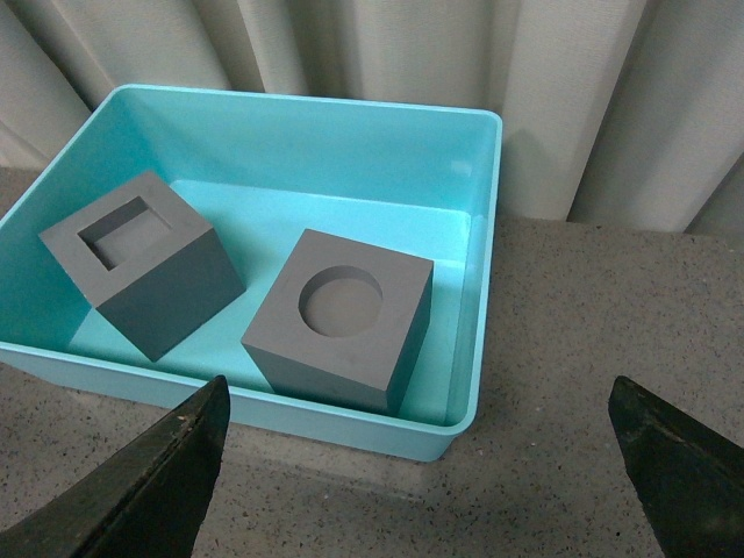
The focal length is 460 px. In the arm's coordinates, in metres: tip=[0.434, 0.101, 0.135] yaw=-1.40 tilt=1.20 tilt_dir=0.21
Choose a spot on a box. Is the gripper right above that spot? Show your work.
Box: at (388, 174)
Where the gripper would land: (418, 554)
Gap right in the image ≈ -0.011 m
Gap up in the image ≈ 0.282 m
Image right, in the arm's axes = (cos(yaw), sin(yaw)) = (cos(-1.40), sin(-1.40)) = (0.170, -0.985)
Image up, in the arm's axes = (-sin(yaw), cos(yaw)) = (0.985, 0.170)
Move = gap right · image right + gap up · image up = -0.011 · (0.170, -0.985) + 0.282 · (0.985, 0.170) = (0.276, 0.059) m
Target = tip + move = (0.434, 0.101) + (0.276, 0.059) = (0.710, 0.160) m
Length of the move = √(0.276² + 0.059²) = 0.282 m
Lined up (within 0.02 m)? 0.282 ≥ 0.02, so no
